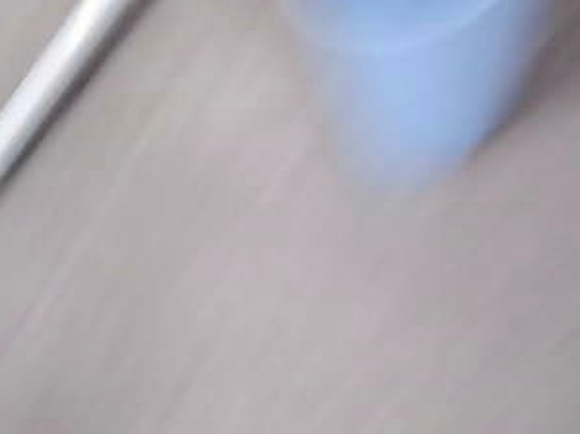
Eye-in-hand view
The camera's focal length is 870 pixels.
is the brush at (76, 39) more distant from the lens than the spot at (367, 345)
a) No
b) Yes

b) Yes

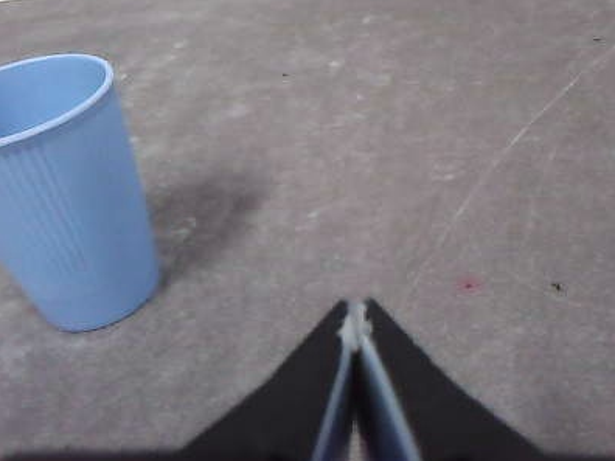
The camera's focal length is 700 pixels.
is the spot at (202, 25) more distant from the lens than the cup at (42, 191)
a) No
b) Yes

b) Yes

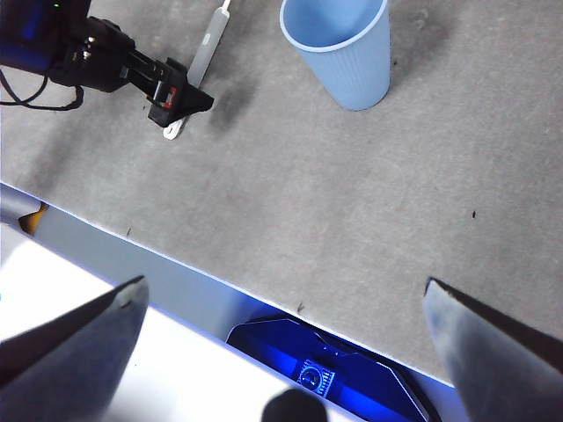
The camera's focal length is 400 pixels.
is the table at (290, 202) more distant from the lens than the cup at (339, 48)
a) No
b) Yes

b) Yes

